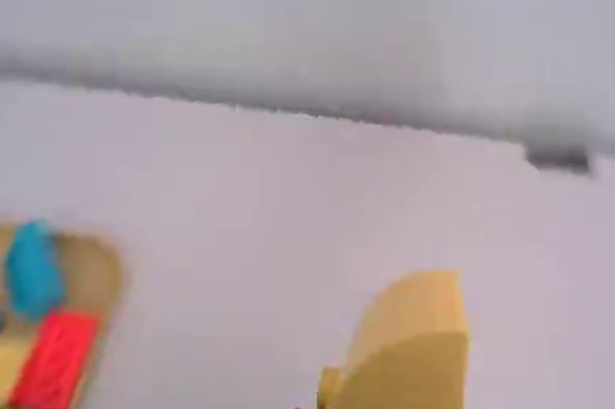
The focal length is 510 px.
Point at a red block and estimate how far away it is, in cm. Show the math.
Position in the image: (51, 374)
Edge pixels: (32, 354), (81, 372)
Size in the image = √((81 - 32)² + (372 - 354)²) = 52 px
True size ≈ 3.3 cm
Depth = focal length · true size / size in the image = 510 · 3.3 / 52 = 32.4 cm
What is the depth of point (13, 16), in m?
0.421
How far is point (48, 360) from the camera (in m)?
0.319
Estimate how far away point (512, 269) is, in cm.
41.8
